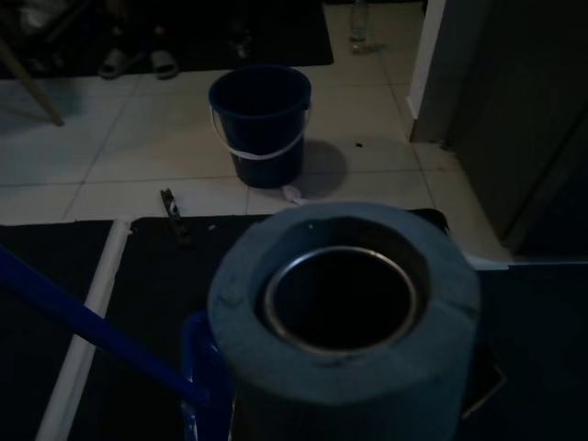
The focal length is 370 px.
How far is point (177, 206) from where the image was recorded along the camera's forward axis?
42.16 inches

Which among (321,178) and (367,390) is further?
(321,178)

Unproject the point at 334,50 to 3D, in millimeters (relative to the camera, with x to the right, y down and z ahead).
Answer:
(176, -726, 1609)

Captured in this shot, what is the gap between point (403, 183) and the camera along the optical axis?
1078 mm

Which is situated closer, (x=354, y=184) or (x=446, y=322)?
(x=446, y=322)

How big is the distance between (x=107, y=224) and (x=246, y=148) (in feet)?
1.482

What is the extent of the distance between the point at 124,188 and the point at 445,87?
99.9 cm

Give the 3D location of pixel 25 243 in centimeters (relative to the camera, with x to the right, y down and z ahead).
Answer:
(-73.5, 7.4, 100.8)

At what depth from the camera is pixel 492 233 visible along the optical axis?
95.0 cm

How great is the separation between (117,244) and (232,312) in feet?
3.336

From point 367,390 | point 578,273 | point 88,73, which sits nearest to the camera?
point 367,390

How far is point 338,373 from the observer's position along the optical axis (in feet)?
0.226

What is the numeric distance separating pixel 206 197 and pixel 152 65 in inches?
35.01

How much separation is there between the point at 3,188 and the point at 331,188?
3.387 feet

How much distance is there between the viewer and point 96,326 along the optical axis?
0.258 meters

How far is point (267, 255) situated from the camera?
9.4 cm

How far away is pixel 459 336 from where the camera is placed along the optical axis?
0.071 metres

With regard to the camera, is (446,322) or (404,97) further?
(404,97)

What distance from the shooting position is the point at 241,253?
0.310ft

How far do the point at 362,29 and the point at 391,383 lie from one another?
1.696 meters

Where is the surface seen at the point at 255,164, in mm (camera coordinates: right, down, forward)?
(-106, -142, 1016)

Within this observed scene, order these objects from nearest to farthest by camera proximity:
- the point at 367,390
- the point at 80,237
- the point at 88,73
the point at 367,390 → the point at 80,237 → the point at 88,73

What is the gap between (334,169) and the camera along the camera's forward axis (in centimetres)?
113.5
